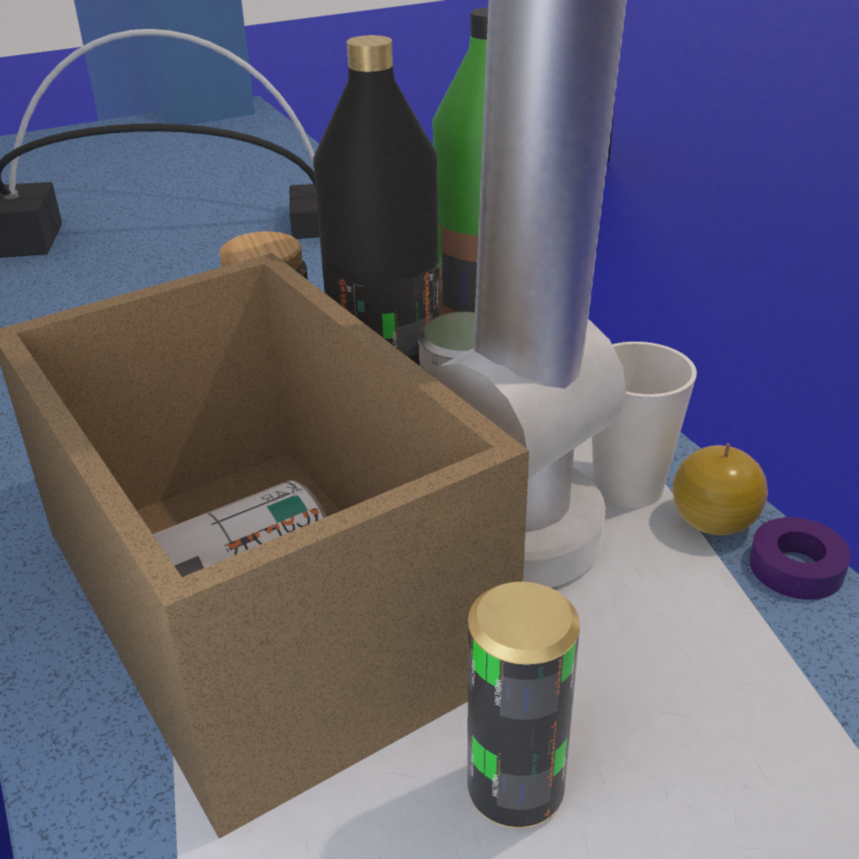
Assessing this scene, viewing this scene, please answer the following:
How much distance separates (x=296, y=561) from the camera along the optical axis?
1.526ft

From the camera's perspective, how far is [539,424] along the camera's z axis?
60.3 cm

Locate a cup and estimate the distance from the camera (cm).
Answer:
(643, 425), 69.6 cm

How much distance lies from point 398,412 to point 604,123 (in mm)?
205

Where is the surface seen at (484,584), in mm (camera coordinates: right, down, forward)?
(30, 86, 556)

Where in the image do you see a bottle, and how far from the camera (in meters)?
(379, 203), 0.686 meters

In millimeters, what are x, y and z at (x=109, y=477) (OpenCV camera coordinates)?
(-163, 24, 510)

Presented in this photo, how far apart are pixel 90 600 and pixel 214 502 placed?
127 millimetres

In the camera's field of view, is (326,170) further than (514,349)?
Yes

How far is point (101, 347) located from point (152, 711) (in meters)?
0.244

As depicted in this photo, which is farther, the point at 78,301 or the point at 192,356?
the point at 78,301

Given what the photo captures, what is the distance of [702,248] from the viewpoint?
268.9cm

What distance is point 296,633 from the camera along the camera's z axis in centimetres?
48.8

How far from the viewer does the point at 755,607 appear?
66.2cm

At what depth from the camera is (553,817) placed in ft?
1.761

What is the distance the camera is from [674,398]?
0.685 m

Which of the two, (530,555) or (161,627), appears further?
(530,555)

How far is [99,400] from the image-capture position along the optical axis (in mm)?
692

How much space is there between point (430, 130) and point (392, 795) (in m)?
3.234
